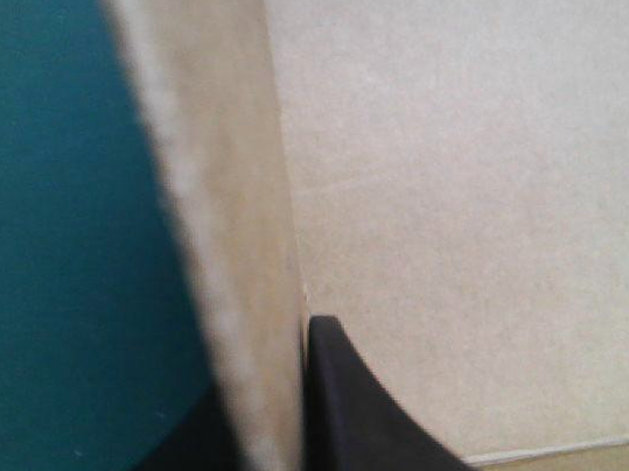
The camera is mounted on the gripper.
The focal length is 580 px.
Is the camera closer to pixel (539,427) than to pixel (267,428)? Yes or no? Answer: no
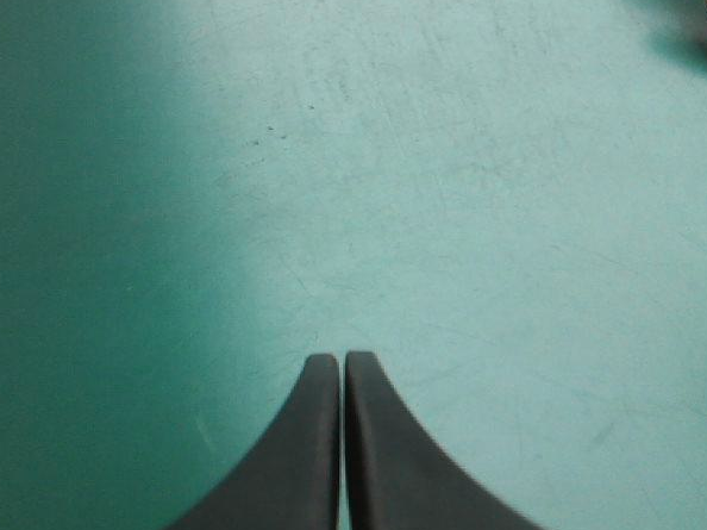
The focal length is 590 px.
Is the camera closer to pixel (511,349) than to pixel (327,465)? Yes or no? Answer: no
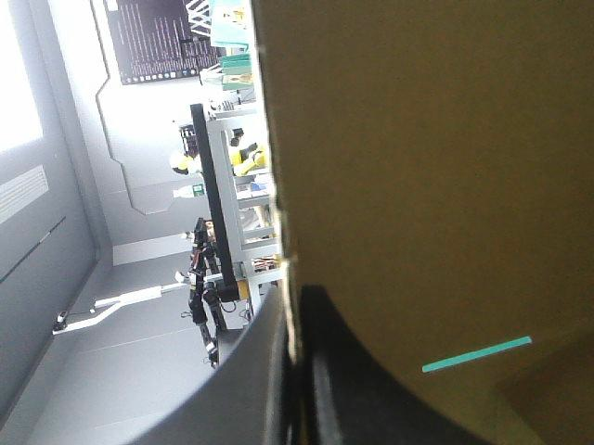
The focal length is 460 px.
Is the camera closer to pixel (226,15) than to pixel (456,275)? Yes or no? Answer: no
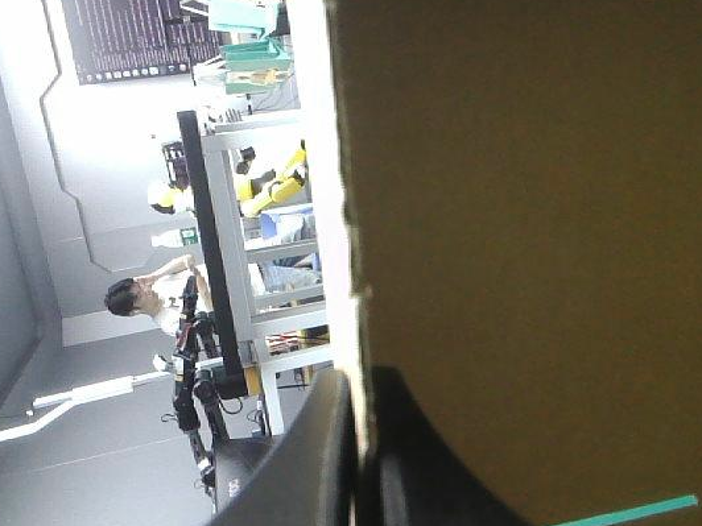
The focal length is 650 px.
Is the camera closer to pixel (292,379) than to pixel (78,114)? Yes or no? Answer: yes
